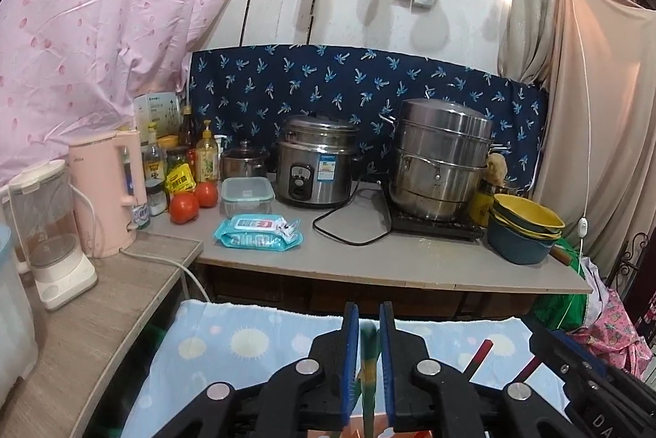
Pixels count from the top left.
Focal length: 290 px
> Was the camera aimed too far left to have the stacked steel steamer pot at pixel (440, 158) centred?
yes
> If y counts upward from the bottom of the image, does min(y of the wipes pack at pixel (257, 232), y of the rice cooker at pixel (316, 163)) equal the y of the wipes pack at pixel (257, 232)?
yes
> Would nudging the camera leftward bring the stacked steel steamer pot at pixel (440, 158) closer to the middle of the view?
no
